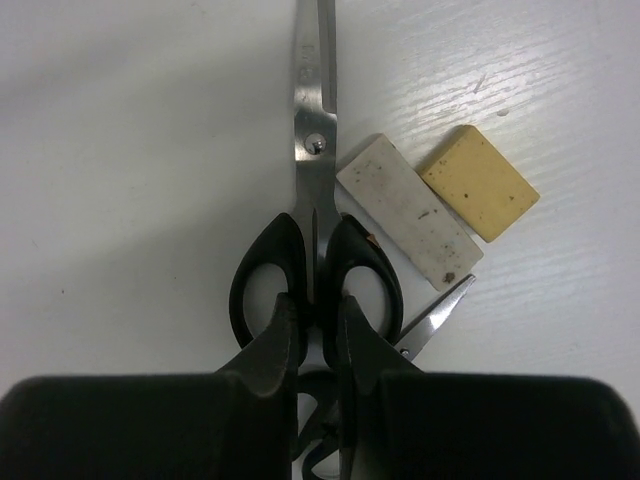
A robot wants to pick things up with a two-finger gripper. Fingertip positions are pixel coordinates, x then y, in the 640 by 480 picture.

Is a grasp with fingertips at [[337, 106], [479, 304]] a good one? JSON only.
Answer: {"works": true}

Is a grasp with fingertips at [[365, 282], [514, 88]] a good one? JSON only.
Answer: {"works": true}

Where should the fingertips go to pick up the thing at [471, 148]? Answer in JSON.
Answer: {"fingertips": [[371, 267], [509, 110]]}

